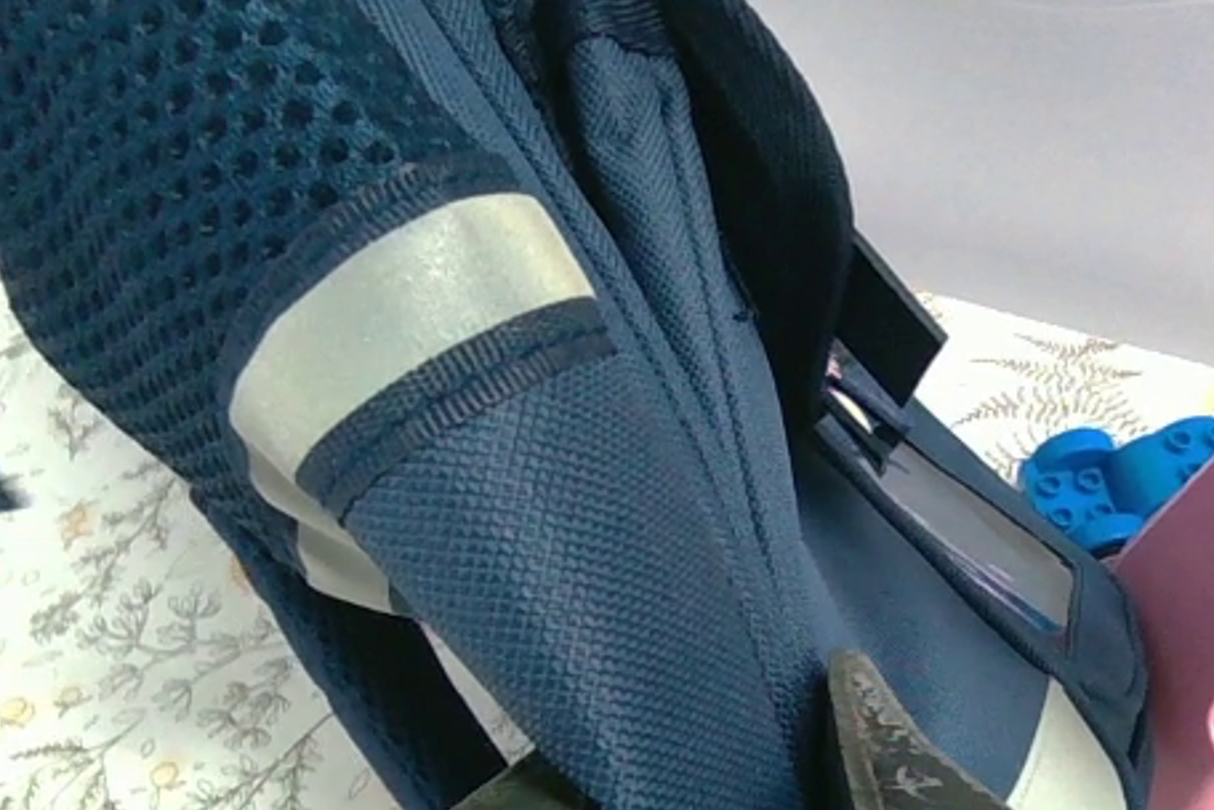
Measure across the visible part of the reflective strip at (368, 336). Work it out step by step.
True size ≈ 3.5 cm
Opposite edges: (232, 420), (552, 224)
Apparent size = √((552 − 232)² + (420 − 224)²) = 375 px
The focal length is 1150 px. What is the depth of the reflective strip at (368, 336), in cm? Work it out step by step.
Distance = focal length × true size ÷ apparent size = 1150 × 3.5 ÷ 375 = 10.7 cm
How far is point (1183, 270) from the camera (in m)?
0.529
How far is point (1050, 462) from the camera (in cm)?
46.1
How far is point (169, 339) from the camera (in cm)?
10.7
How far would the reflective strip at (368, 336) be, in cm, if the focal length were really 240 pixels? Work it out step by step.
Distance = focal length × true size ÷ apparent size = 240 × 3.5 ÷ 375 = 2.2 cm
